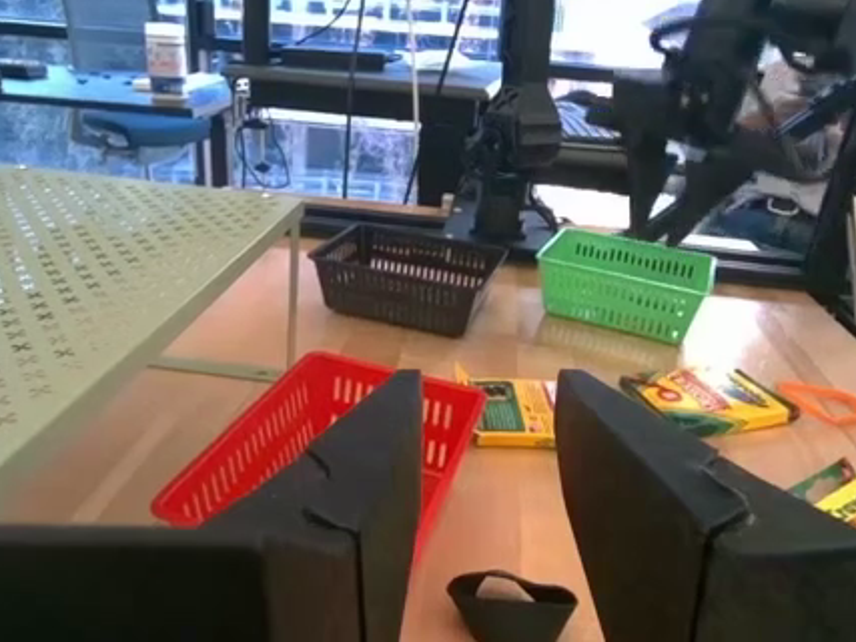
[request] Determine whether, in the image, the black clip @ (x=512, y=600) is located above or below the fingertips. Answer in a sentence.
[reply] In the image, the black clip @ (x=512, y=600) is below the fingertips.
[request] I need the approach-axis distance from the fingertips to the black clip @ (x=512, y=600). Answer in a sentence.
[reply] Only counting the approach direction, the black clip @ (x=512, y=600) is forward of the fingertip plane by 12.4 cm.
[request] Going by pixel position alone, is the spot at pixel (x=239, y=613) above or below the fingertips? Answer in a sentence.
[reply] The spot at pixel (x=239, y=613) appears below the fingertips in the picture.
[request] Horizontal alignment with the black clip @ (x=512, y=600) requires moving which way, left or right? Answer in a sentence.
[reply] With the gripper as reference, the black clip @ (x=512, y=600) sits to the right.
